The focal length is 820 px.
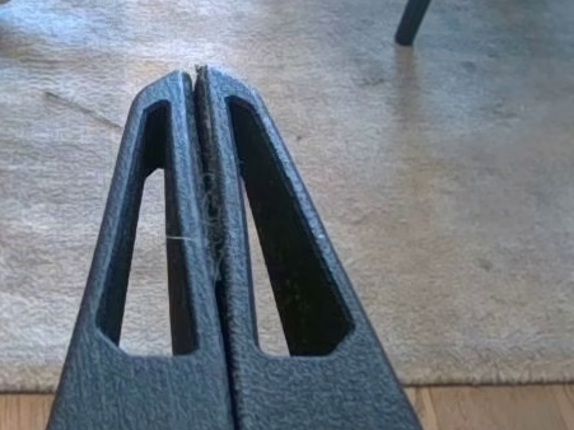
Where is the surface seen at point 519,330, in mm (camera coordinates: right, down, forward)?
(235, 118, 939)

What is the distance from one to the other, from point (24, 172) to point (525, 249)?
576 mm

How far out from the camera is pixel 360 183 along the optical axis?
3.315ft

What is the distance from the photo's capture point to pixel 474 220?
1.012m

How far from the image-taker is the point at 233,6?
1.157 metres

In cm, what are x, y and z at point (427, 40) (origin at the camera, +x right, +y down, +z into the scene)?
(18.9, -24.6, 119.0)

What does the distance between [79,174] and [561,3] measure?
0.784 meters

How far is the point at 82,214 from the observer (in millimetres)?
905

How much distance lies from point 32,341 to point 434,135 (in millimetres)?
562

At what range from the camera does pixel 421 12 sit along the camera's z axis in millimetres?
1142

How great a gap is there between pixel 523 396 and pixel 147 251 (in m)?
0.402

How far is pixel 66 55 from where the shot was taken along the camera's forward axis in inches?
40.84

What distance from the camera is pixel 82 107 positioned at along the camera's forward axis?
99.3 centimetres

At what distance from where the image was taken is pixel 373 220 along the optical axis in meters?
0.980

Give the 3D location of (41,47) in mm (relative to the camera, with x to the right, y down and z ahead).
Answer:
(-325, -220, 1038)

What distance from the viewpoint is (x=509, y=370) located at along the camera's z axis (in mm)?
907
